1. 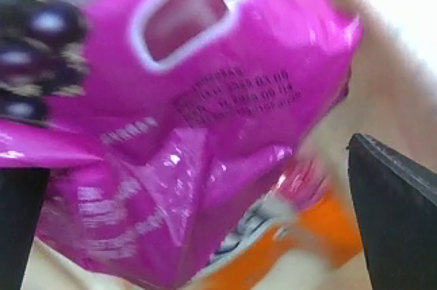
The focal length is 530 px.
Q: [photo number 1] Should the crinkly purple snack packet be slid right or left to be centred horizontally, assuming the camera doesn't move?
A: Right
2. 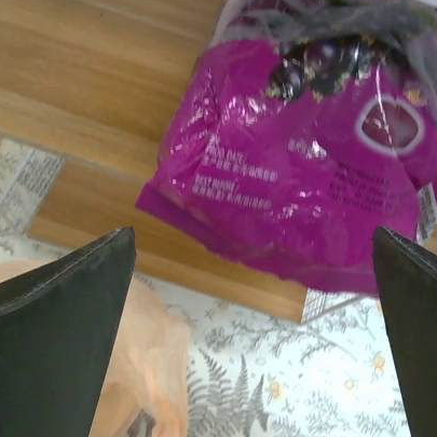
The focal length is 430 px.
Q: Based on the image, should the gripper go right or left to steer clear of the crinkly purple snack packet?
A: Left
